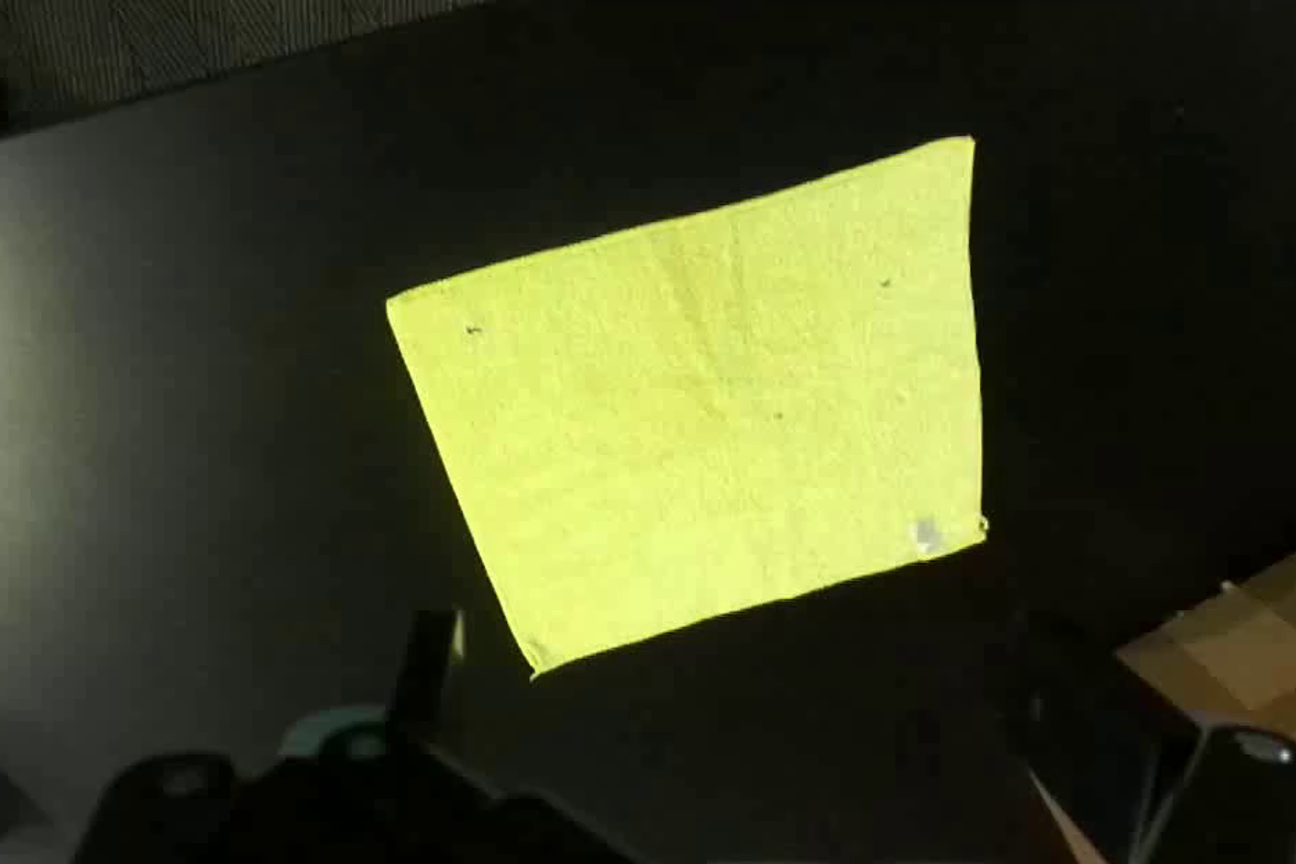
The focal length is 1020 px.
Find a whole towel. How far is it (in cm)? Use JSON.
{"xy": [720, 418], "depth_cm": 63.8}
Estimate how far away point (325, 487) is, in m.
0.637
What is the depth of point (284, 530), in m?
0.650
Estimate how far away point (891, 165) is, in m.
0.568
